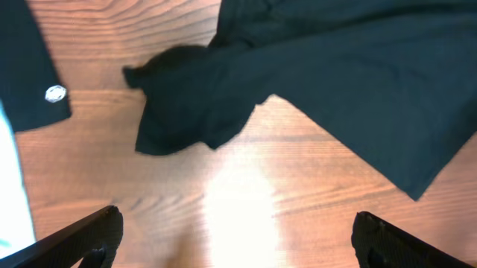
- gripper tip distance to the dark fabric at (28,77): 34.7 cm
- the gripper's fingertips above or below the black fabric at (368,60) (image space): below
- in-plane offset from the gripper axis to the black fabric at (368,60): 18.6 cm to the right, 1.6 cm up
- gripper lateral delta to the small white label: 23.2 cm to the left
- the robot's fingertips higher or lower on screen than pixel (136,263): higher
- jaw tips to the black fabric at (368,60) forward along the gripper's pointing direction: 28.9 cm
